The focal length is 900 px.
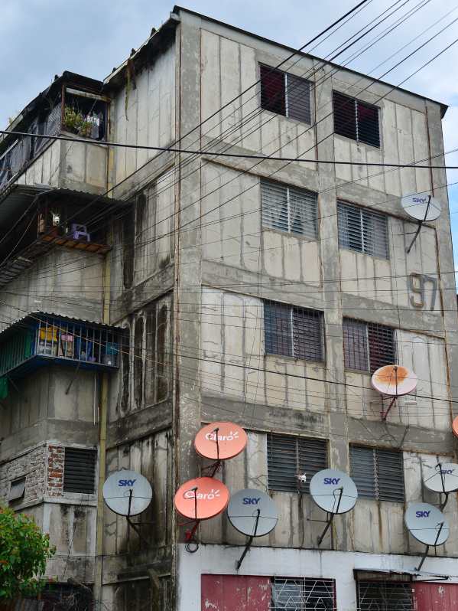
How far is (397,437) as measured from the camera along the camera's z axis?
84.4ft

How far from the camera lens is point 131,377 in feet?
80.6

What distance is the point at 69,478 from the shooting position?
2445 centimetres

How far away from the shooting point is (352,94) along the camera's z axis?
29.0 meters

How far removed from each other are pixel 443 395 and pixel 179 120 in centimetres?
1128

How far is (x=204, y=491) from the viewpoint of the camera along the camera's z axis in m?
20.7

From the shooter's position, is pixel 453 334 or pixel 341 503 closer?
pixel 341 503

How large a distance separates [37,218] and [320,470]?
37.8ft

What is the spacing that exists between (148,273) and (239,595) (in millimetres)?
8875

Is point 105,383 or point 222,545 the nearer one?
point 222,545

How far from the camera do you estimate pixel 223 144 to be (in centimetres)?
2531

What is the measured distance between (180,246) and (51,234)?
4.56 metres

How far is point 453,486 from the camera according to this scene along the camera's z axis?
2481 centimetres

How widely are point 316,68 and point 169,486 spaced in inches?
561

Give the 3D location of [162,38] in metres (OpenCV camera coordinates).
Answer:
(-1.96, -7.83, 26.38)

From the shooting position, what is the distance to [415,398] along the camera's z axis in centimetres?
2639

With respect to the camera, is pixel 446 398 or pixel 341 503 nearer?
pixel 341 503

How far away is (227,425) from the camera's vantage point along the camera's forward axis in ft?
69.8

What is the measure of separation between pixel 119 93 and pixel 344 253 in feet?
28.9

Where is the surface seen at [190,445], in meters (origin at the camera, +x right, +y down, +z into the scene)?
(-0.95, 3.41, 21.95)

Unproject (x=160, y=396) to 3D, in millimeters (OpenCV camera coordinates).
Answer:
(-1771, 2352, 23095)
